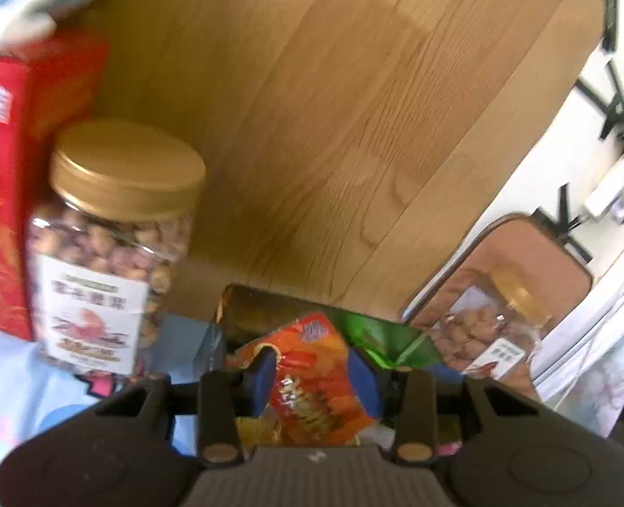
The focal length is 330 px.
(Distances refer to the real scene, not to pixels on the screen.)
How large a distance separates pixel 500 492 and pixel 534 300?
31.8cm

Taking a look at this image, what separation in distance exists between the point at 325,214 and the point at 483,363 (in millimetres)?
229

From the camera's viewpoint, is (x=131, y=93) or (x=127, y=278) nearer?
(x=127, y=278)

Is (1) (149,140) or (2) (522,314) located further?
(2) (522,314)

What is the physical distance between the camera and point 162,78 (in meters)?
0.203

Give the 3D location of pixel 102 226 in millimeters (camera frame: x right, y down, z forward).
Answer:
(-100, -15, 135)

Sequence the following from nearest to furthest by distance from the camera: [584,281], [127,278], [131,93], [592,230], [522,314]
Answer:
[127,278] < [131,93] < [522,314] < [592,230] < [584,281]

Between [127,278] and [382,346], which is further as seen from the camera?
[382,346]

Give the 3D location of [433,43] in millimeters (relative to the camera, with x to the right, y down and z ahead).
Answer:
(95, -169, 210)

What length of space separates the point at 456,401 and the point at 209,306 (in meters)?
0.250

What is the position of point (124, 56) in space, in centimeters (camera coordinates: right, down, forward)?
(-13.8, -14.9, 18.2)

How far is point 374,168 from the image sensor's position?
0.279 meters

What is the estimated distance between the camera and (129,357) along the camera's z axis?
0.175 m

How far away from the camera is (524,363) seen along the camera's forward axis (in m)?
0.508

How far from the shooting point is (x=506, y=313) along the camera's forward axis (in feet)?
0.945

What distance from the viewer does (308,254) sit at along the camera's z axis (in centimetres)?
32.7

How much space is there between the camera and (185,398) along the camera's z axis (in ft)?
0.286

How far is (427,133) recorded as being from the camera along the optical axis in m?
0.262

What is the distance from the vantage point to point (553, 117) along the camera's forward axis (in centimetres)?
25.6

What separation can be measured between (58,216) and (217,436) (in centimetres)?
13.1

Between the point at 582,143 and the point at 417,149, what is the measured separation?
235 millimetres

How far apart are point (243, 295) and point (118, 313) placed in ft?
0.286

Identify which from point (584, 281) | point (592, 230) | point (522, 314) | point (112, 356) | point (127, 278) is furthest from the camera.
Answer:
point (584, 281)
